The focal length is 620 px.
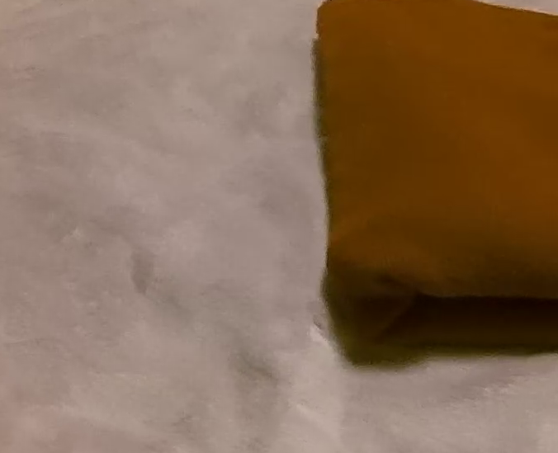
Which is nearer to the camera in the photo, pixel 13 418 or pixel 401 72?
pixel 13 418

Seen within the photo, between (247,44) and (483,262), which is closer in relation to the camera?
(483,262)

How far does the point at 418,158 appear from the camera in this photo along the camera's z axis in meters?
0.282

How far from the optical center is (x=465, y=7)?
1.299ft

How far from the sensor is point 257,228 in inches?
13.00

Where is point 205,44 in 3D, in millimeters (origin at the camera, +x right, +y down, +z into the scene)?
(-56, -137, 447)

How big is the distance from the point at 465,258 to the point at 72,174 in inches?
9.56

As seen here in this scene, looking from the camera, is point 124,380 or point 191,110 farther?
point 191,110

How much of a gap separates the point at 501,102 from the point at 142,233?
20.5 cm

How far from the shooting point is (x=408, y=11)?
0.388 metres

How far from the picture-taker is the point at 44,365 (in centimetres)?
28.8

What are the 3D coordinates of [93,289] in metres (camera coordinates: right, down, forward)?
(-0.098, 0.030, 0.314)

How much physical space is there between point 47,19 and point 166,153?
0.231 metres

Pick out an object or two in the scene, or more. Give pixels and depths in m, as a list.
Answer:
- lilac bedsheet (36,260): 0.330 m

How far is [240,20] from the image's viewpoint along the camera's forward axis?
46.5 centimetres

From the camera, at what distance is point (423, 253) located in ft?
0.822

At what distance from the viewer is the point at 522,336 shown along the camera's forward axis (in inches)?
10.61

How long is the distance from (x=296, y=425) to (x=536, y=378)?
0.369ft
